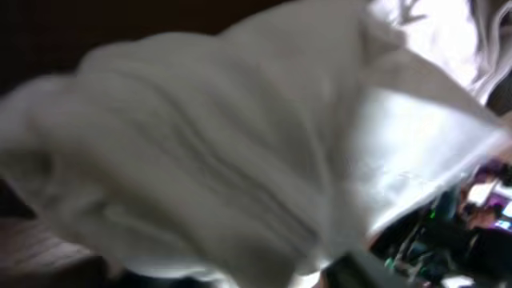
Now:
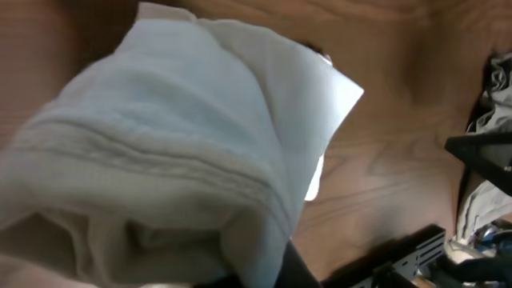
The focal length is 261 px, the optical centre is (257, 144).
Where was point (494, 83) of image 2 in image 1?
out of view
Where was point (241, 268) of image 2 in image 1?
on the gripper
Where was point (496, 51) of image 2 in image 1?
out of view
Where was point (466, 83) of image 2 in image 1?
out of view
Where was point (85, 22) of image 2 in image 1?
out of view
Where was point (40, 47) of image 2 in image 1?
out of view
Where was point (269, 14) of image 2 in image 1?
out of view
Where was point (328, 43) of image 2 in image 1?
out of view
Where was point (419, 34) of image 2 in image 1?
out of view
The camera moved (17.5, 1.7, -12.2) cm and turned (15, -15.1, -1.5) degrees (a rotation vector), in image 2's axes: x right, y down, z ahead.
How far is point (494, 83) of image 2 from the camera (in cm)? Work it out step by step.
Match in image 1: out of view, so can't triangulate
Depth by eye ~ 48.6 cm
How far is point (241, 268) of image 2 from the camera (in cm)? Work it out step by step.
Match in image 1: it moves with the camera, so can't triangulate
Depth by eye ~ 6.3 cm
